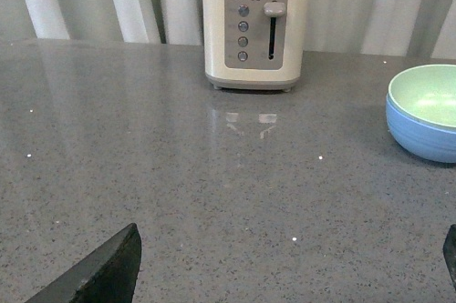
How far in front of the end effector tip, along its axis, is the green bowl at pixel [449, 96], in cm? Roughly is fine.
36 centimetres

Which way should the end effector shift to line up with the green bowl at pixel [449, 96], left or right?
right

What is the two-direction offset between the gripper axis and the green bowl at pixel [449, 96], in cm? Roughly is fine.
right 24 centimetres, down 9 centimetres

